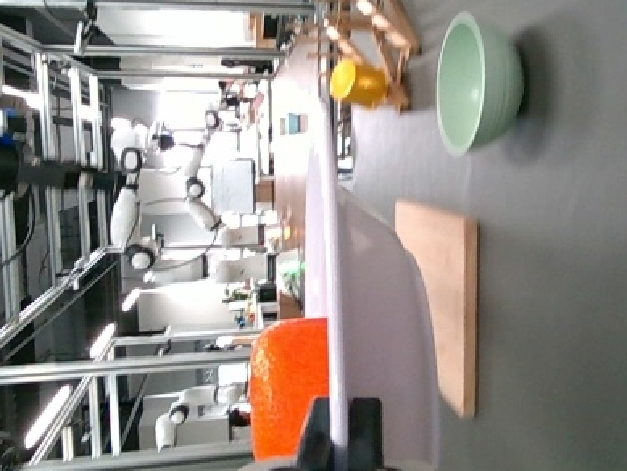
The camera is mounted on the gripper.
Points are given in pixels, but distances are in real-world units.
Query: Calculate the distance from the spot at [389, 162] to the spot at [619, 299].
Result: 71 centimetres
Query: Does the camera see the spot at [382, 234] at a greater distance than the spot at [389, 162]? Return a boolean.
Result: false
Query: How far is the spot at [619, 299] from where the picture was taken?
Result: 44 centimetres
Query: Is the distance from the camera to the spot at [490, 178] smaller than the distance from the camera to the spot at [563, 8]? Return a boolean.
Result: false
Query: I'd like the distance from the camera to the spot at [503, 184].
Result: 64 centimetres
